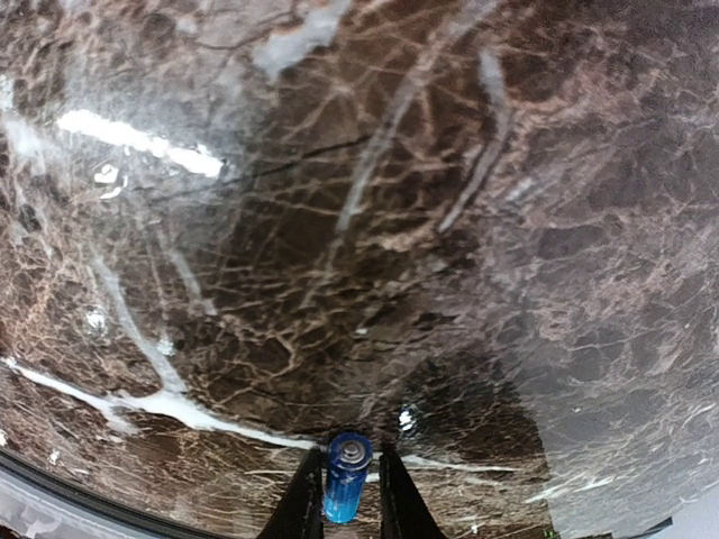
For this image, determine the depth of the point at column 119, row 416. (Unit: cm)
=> ~8.7 centimetres.
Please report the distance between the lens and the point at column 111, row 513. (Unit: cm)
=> ~15.3 centimetres.
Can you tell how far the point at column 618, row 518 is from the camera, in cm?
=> ~17.2 centimetres.
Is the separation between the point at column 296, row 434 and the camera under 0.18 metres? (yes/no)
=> Yes.
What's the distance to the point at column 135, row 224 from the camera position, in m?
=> ~0.053 metres.
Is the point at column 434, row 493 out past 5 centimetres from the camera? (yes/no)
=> Yes.
